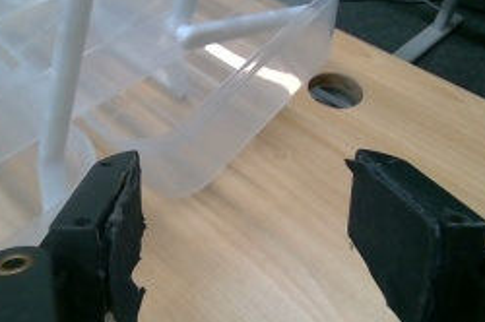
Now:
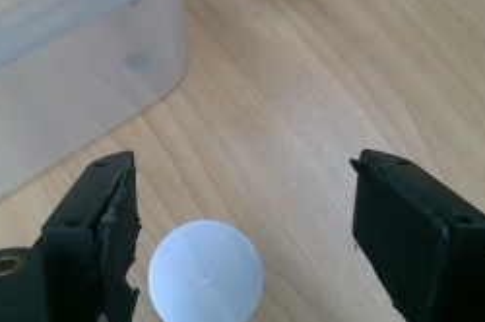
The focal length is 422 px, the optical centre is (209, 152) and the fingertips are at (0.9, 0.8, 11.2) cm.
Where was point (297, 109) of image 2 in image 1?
[217, 289]
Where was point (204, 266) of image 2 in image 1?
out of view
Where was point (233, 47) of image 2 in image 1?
[157, 245]
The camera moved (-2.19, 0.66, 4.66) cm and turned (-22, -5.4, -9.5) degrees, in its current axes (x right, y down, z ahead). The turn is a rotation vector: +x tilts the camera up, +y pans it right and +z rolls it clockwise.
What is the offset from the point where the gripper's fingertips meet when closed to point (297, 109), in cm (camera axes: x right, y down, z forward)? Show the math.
In image 1: (217, 289)
Lens distortion: small
With the camera's turn undone = (217, 289) rotated by (22, 5.4, 9.5) degrees = (247, 126)
Disparity in x = 247 − 297 = -50 px
Pixels from centre = 247 − 209 = 38 px
Depth = (focal length × move right − pixels from centre × move ahead) / disparity = (422 × (-2.19) − 38 × 4.66) / (-50) = (-924.18 − 177.08) / (-50) = -1101.26 / (-50) = 22.0 cm
Right of the camera = (x − centre x) × depth / focal length = (297 − 209) × 22.0 / 422 = 4.6 cm
Down from the camera = (y − centre y) × depth / focal length = (109 − 152) × 22.0 / 422 = -2.2 cm
Offset = (right, down, depth) − fingertips = (4.6, -2.2, 22.0) − (0.9, 0.8, 11.2) = (3.7, -3.0, 10.8) cm
Would closing now pinch that exact spot? no
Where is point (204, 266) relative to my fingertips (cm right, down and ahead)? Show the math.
In image 1: out of view, so can't triangulate
Depth ≈ 14.6 cm
Right of the camera = (x − centre x) × depth / focal length = (204 − 209) × 14.6 / 422 = -0.2 cm
Down from the camera = (y − centre y) × depth / focal length = (266 − 152) × 14.6 / 422 = 3.9 cm
Offset = (right, down, depth) − fingertips = (-0.2, 3.9, 14.6) − (0.9, 0.8, 11.2) = (-1.1, 3.1, 3.4) cm
Would closing now pinch that exact spot? no
